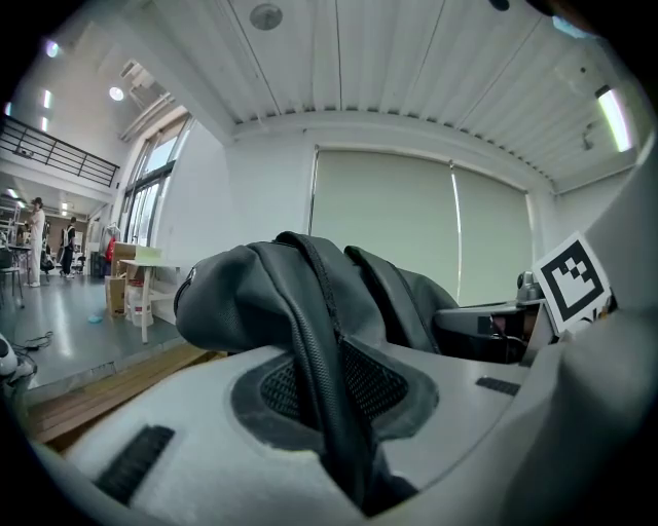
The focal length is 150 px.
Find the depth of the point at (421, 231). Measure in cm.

About 153.4 cm

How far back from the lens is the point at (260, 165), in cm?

About 149.7 cm

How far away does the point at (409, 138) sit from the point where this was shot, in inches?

About 56.0 in

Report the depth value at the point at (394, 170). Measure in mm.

About 1562 mm

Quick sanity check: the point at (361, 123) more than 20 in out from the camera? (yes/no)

Yes

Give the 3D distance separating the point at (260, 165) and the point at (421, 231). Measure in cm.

About 192.7 cm

